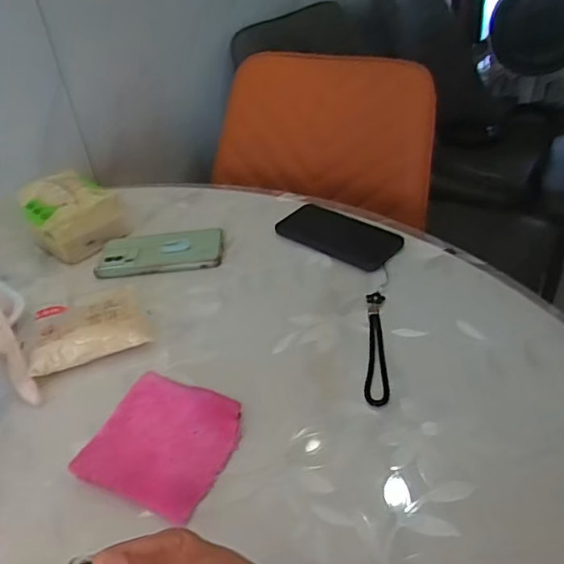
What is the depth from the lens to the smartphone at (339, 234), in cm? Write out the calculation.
Edge pixels: (285, 217), (392, 256)
Real span across the view ~ 14.4 cm
Apparent span = sqrt((392 - 285)**2 + (256 - 217)**2) = 114 px
Focal length ~ 550 px
Depth = focal length * real span / apparent span = 550 * 14.4 / 114 = 69.5 cm
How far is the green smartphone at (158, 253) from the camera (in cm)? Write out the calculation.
Edge pixels: (98, 260), (223, 246)
Real span across the view ~ 16.1 cm
Apparent span = sqrt((223 - 98)**2 + (260 - 246)**2) = 126 px
Depth = focal length * real span / apparent span = 550 * 16.1 / 126 = 70.3 cm
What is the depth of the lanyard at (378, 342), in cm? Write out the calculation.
Edge pixels: (377, 291), (376, 407)
Real span across the view ~ 11.6 cm
Apparent span = sqrt((377 - 376)**2 + (407 - 291)**2) = 116 px
Depth = focal length * real span / apparent span = 550 * 11.6 / 116 = 55.0 cm
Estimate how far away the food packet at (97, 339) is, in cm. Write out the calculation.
Edge pixels: (29, 352), (146, 317)
Real span across the view ~ 13.2 cm
Apparent span = sqrt((146 - 29)**2 + (352 - 317)**2) = 122 px
Depth = focal length * real span / apparent span = 550 * 13.2 / 122 = 59.5 cm
